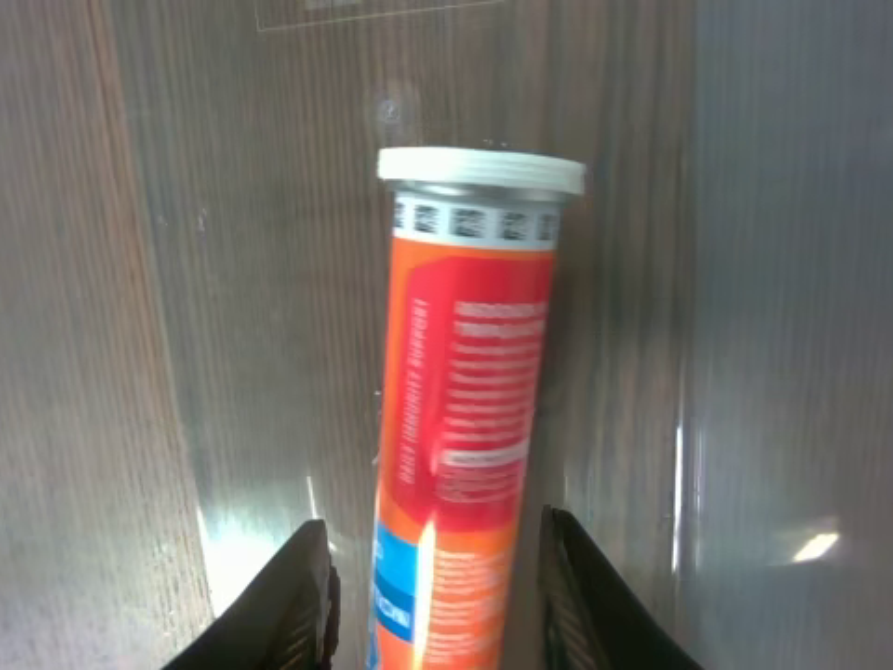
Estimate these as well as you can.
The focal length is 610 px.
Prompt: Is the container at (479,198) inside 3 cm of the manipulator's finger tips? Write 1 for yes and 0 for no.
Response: 0

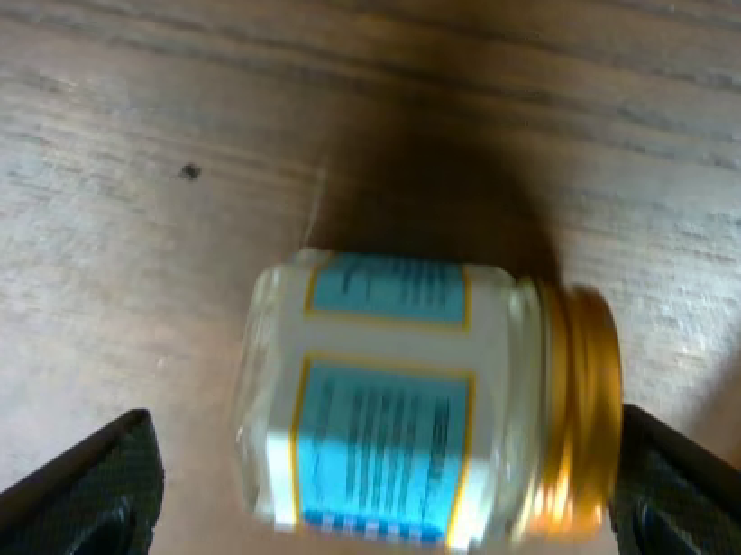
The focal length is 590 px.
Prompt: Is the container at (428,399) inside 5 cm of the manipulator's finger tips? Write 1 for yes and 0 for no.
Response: 1

